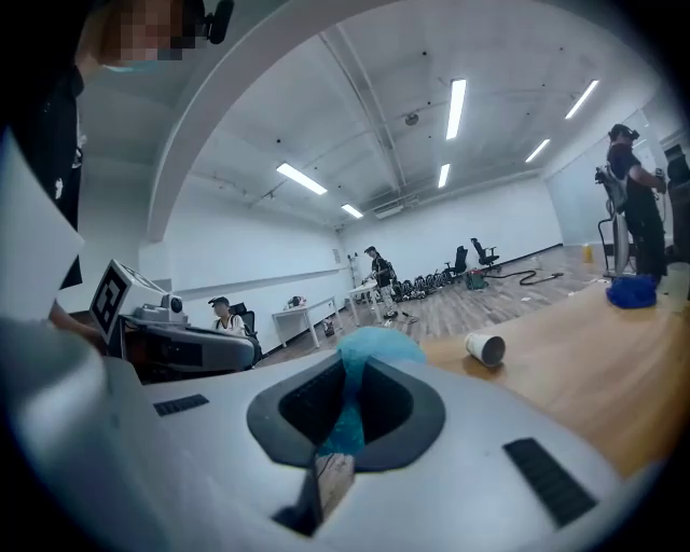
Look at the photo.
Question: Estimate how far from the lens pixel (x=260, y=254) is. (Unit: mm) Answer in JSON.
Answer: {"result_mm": 3114}

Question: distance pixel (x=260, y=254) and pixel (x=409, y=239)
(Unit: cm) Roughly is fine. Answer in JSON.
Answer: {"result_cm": 463}

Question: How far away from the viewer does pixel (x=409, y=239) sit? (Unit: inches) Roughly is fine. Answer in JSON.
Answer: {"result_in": 214}

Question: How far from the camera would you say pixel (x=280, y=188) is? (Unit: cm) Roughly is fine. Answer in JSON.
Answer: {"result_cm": 319}

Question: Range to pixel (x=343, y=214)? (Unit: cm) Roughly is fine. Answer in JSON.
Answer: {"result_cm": 559}

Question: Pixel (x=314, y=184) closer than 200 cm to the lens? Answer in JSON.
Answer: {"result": false}

